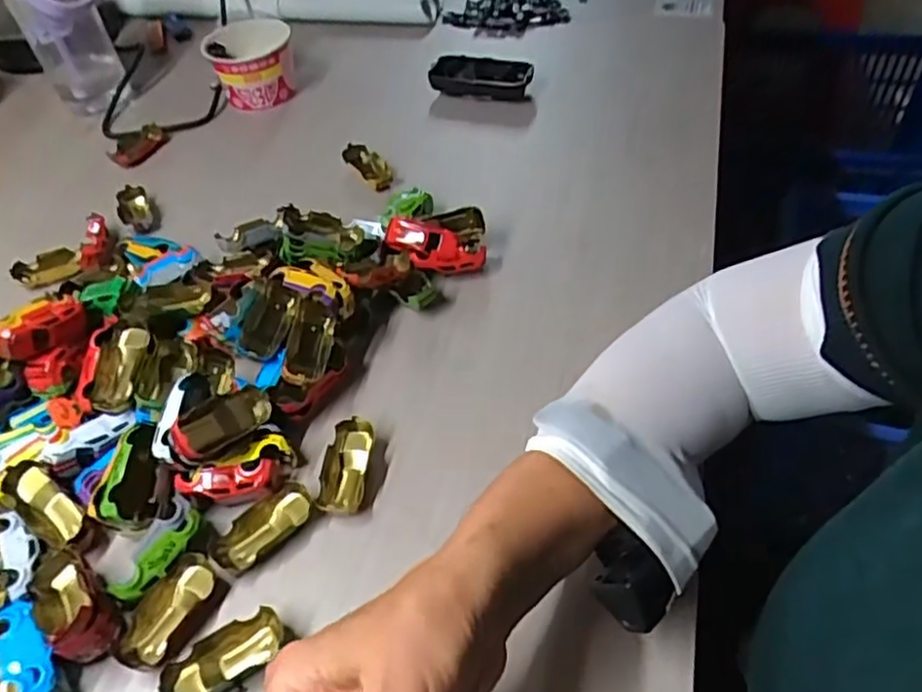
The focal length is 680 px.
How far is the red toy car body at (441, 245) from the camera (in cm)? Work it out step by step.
Edges: (384, 237), (486, 258)
Real size ~ 8.4 cm
Size in the image = sqrt((486 - 384)**2 + (258 - 237)**2) = 104 px
Distance from the camera = focal length * real size / size in the image = 680 * 8.4 / 104 = 54.9 cm
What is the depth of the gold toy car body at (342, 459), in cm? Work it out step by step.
Edges: (356, 416), (338, 515)
Real size ~ 6.5 cm
Size in the image = sqrt((356 - 338)**2 + (515 - 416)**2) = 101 px
Distance from the camera = focal length * real size / size in the image = 680 * 6.5 / 101 = 43.8 cm
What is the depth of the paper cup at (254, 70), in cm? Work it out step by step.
Edges: (201, 53), (292, 53)
Real size ~ 10.1 cm
Size in the image = 292 - 201 = 91 px
Distance from the camera = focal length * real size / size in the image = 680 * 10.1 / 91 = 75.5 cm
